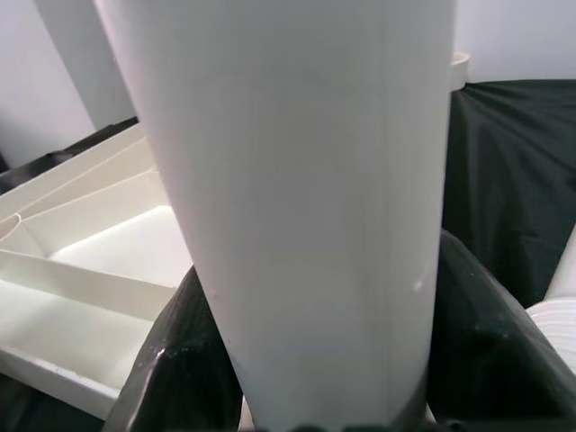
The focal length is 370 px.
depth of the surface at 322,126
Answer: 4.9 cm
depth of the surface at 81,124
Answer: 83.2 cm
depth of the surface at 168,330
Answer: 6.0 cm
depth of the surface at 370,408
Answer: 6.0 cm
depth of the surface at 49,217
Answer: 30.2 cm
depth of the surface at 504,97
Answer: 41.0 cm
